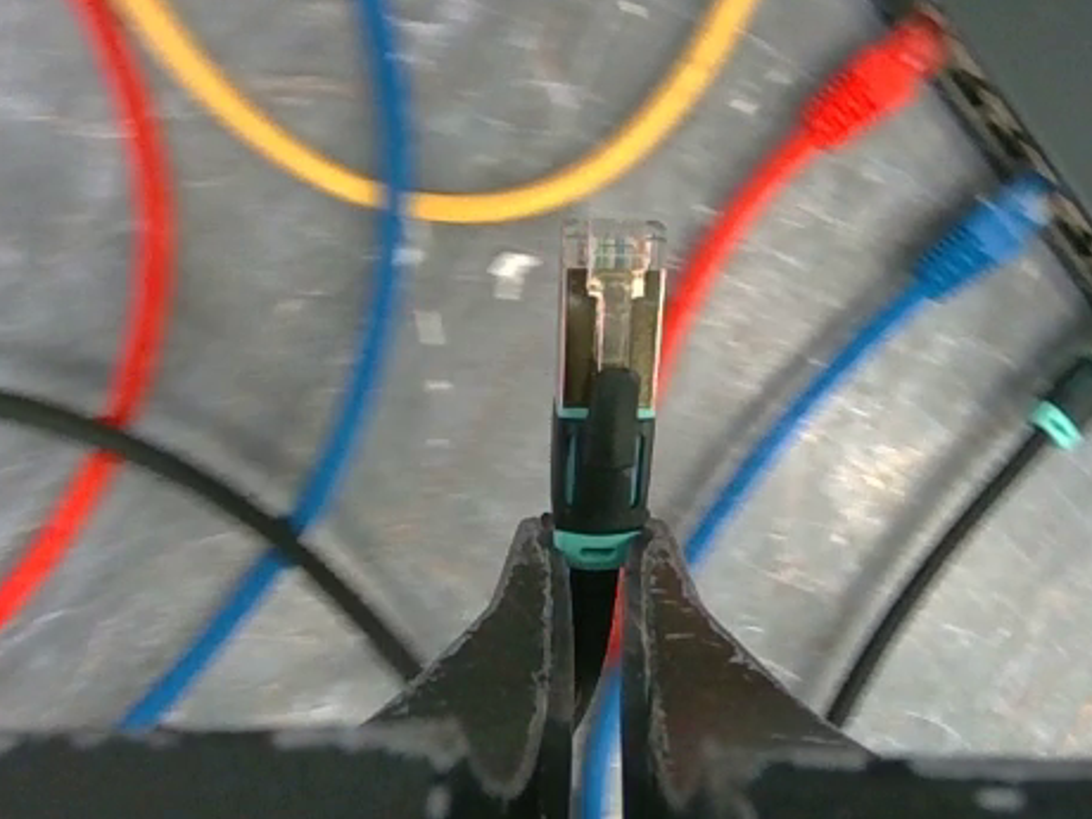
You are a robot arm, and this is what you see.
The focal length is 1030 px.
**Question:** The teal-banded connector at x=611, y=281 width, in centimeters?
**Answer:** 1.2 cm or so.

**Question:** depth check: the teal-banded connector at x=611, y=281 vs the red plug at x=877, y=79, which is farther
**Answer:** The red plug is the more distant one.

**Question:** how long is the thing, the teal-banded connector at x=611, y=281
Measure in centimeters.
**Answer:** Somewhere around 4.1 cm.

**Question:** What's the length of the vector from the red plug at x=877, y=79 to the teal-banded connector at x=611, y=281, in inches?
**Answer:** Looks like 5.3 in.

